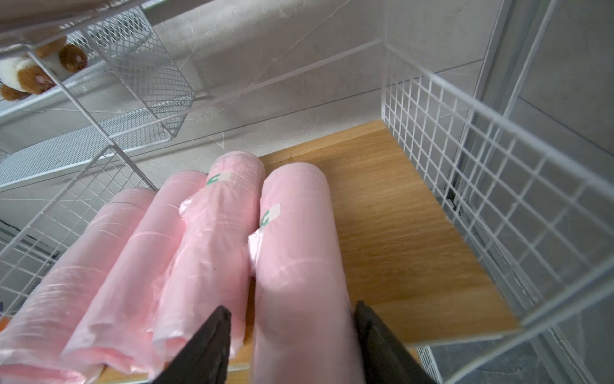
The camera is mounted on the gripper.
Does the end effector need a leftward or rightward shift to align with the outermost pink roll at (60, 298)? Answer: left
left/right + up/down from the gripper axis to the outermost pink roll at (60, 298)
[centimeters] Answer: 14.2 cm left, 2.3 cm down
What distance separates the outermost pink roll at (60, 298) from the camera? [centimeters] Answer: 12.9 cm
